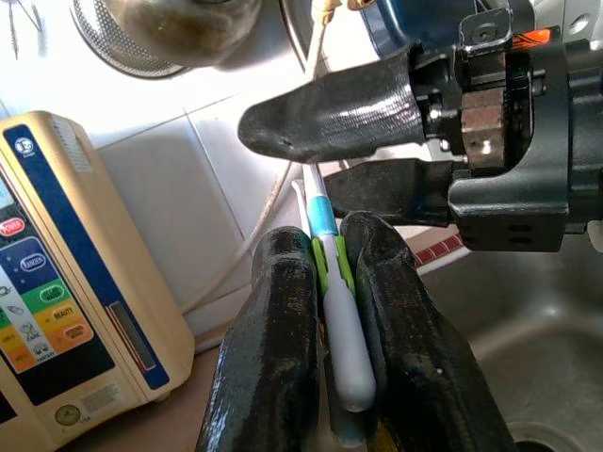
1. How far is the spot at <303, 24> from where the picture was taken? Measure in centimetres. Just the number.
48
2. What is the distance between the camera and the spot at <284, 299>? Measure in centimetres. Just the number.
7
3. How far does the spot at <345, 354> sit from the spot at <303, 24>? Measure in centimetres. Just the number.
50
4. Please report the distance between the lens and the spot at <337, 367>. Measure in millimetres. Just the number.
65
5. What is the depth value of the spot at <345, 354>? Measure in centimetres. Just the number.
7
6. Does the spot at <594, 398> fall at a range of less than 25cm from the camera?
no
